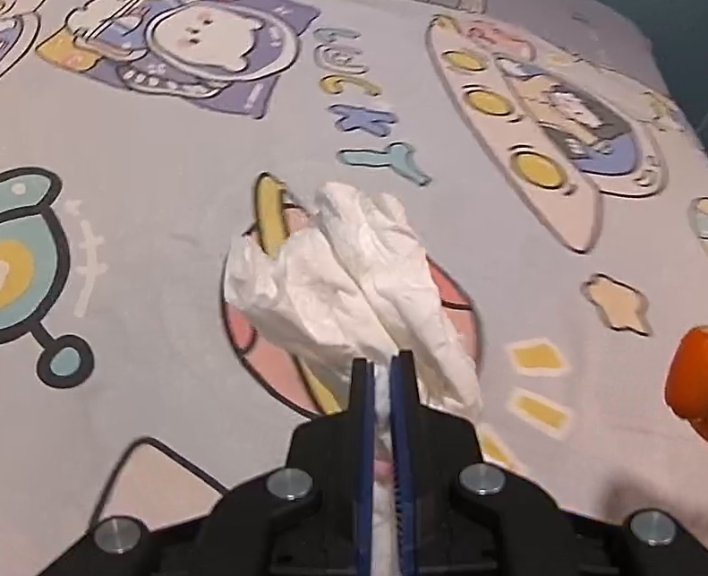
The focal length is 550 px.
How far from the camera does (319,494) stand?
81 millimetres

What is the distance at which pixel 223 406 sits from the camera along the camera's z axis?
0.260 metres

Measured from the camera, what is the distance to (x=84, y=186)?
13.00 inches

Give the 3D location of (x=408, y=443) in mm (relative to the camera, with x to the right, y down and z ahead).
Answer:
(9, 28, 94)

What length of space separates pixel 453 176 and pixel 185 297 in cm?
23.0

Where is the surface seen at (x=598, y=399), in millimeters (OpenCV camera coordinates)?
(144, 69, 300)

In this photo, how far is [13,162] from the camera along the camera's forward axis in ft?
1.072

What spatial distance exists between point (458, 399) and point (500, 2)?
1.023 m

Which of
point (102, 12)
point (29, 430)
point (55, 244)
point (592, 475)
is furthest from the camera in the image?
point (102, 12)

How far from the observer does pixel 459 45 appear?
584 millimetres

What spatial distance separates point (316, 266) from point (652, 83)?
3.191 feet

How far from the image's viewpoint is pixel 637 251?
1.276ft

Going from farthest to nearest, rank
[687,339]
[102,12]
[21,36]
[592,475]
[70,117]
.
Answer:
1. [102,12]
2. [21,36]
3. [70,117]
4. [592,475]
5. [687,339]

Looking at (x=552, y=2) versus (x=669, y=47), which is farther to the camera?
(x=669, y=47)

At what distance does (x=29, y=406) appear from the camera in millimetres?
231

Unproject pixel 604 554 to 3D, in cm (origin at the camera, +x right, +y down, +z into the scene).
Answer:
(3.7, 4.1, 7.0)

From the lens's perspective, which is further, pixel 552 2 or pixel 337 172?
pixel 552 2

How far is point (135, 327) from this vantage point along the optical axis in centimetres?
27.6

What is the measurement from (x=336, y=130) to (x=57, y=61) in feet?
0.877

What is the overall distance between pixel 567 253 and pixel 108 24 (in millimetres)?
485

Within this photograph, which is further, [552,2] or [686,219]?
[552,2]

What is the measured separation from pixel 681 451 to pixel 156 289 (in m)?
0.319

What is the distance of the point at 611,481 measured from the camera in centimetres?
26.5
